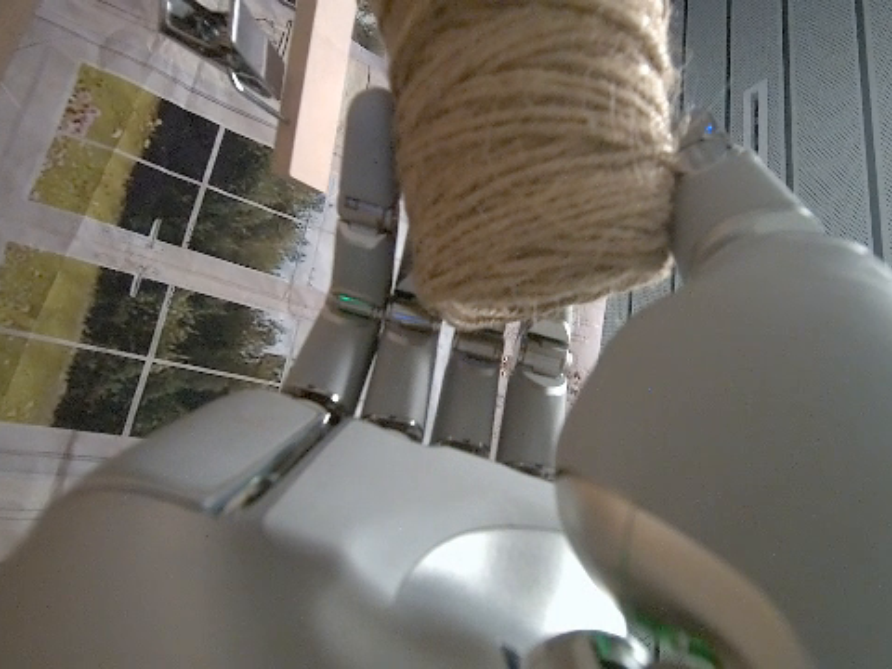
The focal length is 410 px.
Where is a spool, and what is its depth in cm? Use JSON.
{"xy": [532, 80], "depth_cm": 7.6}
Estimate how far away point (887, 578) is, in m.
0.038
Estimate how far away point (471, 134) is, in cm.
7.9
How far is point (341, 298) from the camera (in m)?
0.107
